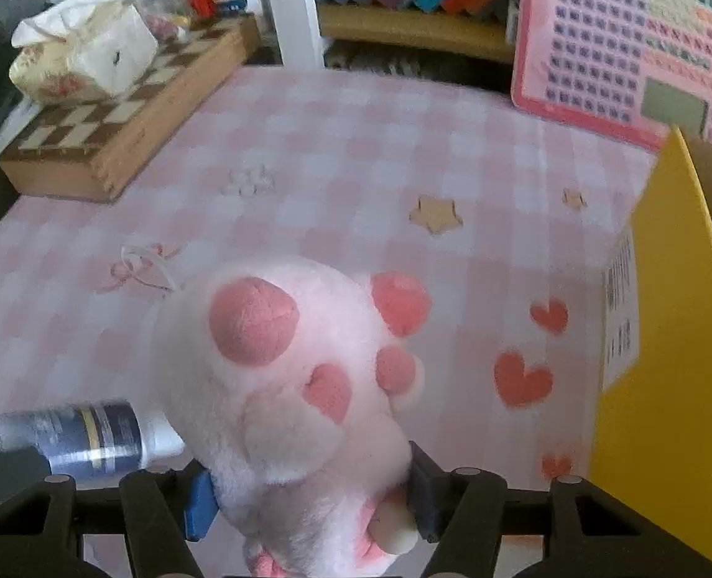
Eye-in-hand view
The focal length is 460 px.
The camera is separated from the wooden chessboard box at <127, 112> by 335 mm.
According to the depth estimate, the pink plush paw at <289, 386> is 95 mm from the camera.
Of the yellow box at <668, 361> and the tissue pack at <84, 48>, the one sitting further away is the tissue pack.
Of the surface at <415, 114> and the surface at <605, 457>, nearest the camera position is the surface at <605, 457>.
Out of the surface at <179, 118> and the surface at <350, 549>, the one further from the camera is the surface at <179, 118>.
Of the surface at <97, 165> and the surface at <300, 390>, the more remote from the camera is the surface at <97, 165>.
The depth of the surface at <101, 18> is 320 mm.
